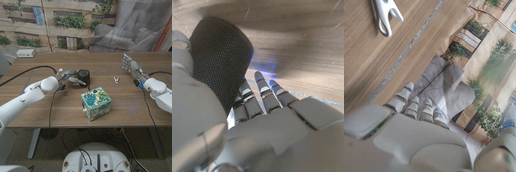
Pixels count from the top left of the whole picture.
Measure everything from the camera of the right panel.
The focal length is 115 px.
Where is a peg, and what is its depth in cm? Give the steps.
Position in the image: (385, 13)
Edge pixels: (375, 18), (400, 11)
Span in the image = √((400 - 375)² + (18 - 11)²) = 26 px
Real span ≈ 3.1 cm
Distance from the camera = focal length · real span / span in the image = 115 · 3.1 / 26 = 13.7 cm
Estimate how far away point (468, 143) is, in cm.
51.7
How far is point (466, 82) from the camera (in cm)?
52.5
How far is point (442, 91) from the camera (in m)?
0.548
